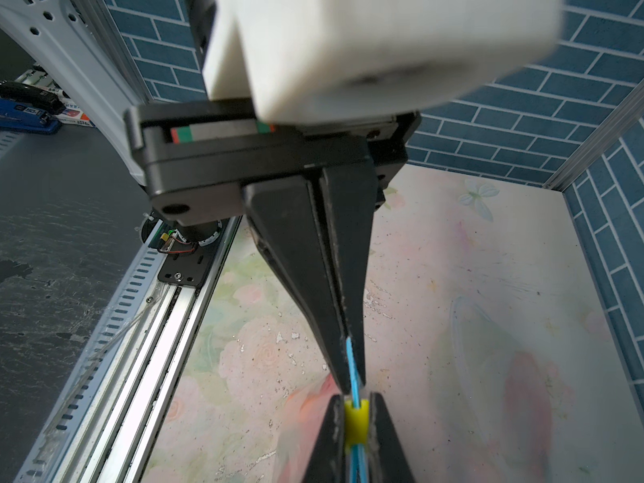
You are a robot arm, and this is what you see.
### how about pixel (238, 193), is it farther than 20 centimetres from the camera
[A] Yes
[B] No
B

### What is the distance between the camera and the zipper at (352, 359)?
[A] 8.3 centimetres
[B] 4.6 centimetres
A

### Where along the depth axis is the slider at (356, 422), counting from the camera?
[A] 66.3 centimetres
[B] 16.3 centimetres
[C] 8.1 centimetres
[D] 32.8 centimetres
C

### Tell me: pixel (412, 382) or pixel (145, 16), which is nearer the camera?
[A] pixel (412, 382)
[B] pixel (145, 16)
A

